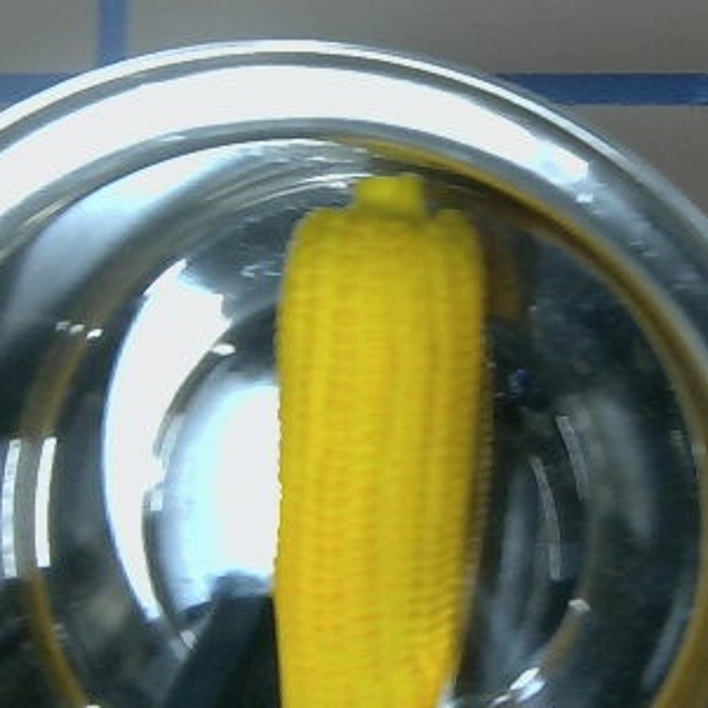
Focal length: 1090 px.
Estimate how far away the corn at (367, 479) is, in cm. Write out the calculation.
True size ≈ 5.0 cm
Edges: (281, 479), (479, 481)
Size in the image = √((479 - 281)² + (481 - 479)²) = 198 px
Distance from the camera = focal length × true size / size in the image = 1090 × 5.0 / 198 = 27.5 cm
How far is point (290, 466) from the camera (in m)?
0.26
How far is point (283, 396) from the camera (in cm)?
26.7
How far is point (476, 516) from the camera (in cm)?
29.4
